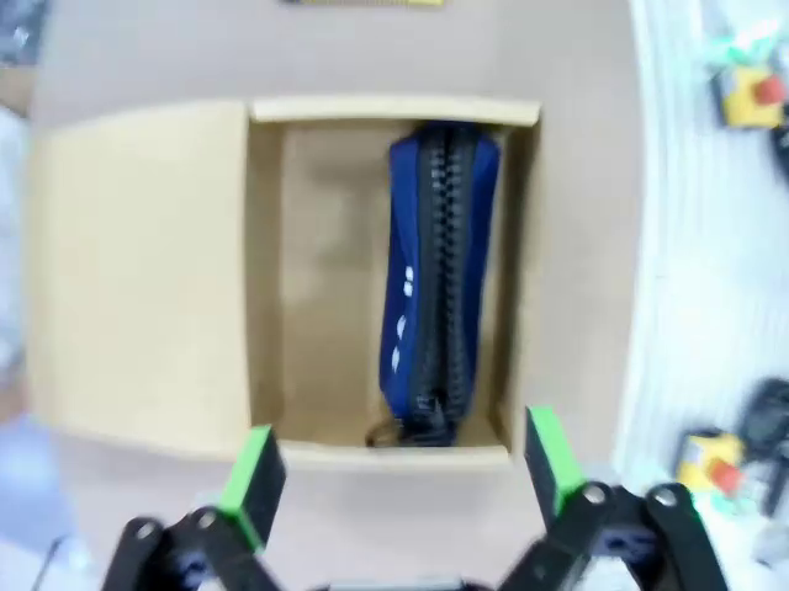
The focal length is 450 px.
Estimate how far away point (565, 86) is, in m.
0.324
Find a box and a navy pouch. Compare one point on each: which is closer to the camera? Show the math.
Box: pixel (322, 272), depth ~ 35.3 cm
Navy pouch: pixel (438, 283), depth ~ 26.3 cm
Compare the depths: 26.3 < 35.3
Closer: navy pouch
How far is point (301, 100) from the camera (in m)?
0.246
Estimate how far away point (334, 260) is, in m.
0.351
